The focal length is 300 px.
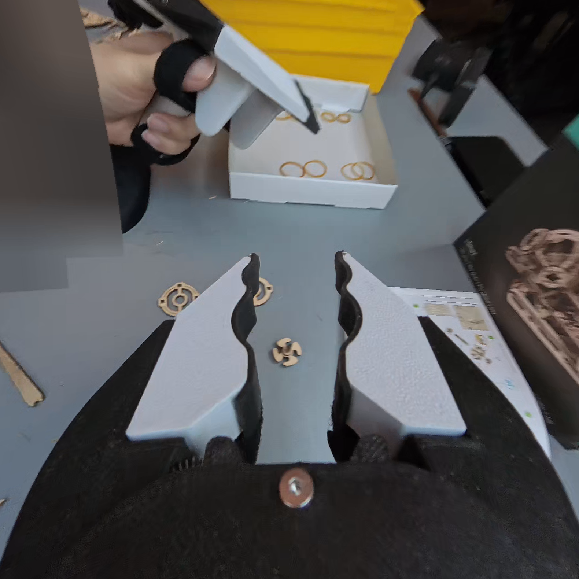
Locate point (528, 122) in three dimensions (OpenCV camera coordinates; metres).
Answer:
(1.365, -0.952, 1.605)

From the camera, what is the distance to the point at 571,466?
0.22 meters

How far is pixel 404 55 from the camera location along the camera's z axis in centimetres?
50.8

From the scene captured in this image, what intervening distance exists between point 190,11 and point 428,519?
232 mm

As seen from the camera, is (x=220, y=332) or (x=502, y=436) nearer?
(x=502, y=436)

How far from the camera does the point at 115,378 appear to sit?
0.08 metres

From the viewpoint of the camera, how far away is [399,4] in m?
0.36

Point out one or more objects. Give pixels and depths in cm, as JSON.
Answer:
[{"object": "white tray", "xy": [311, 191], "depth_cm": 29.5}, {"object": "yellow bin", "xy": [311, 6], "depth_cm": 31.5}, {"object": "small wooden propeller-shaped disc", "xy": [286, 351], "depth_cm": 22.9}]

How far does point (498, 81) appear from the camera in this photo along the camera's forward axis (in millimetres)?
1854

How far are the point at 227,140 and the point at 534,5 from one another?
2.40m

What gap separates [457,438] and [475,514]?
1.6 centimetres

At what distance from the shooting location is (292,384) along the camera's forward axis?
0.23 meters

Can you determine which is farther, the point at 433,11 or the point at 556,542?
the point at 433,11

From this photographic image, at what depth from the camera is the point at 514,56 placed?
178.7cm

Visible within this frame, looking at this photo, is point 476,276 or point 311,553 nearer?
point 311,553

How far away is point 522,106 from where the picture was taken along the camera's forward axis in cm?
166.7

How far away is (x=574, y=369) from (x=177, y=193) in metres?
0.36

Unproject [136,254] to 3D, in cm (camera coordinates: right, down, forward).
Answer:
(-13.3, -3.1, 26.1)
